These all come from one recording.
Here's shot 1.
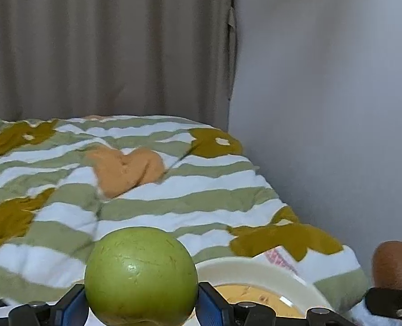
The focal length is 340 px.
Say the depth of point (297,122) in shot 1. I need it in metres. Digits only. 1.039
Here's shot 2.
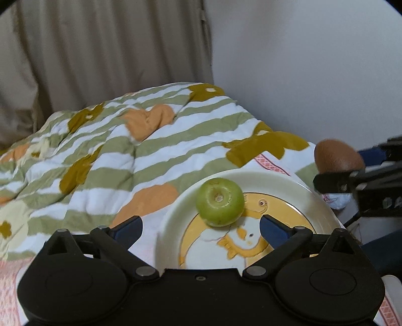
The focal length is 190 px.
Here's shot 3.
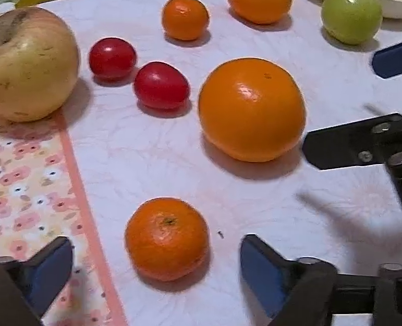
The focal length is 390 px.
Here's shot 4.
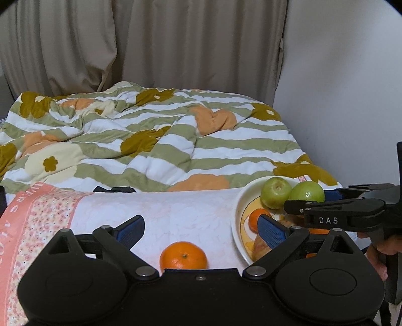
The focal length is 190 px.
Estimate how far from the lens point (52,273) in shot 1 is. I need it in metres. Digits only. 0.541
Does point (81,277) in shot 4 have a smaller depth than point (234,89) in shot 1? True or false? true
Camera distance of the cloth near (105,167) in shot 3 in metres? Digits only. 0.208
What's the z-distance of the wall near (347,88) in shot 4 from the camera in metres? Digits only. 0.561
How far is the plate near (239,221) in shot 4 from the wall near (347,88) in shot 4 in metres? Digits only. 0.790
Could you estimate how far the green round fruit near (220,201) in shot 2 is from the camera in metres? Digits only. 0.185
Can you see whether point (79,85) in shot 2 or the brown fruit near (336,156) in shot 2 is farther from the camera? point (79,85) in shot 2
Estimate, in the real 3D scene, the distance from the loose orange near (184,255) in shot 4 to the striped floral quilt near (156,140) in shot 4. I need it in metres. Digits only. 0.535
